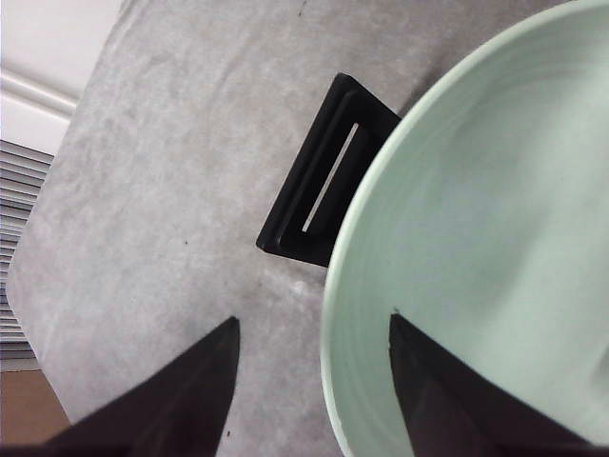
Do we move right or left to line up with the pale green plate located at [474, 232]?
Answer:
Confirmed: right.
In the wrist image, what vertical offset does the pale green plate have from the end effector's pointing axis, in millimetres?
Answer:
You need 14mm up.
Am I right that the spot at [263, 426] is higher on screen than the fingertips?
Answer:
No.
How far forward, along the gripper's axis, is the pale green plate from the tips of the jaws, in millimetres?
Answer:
Something like 39mm.
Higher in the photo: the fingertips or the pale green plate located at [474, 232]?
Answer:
The pale green plate located at [474, 232] is higher in the photo.
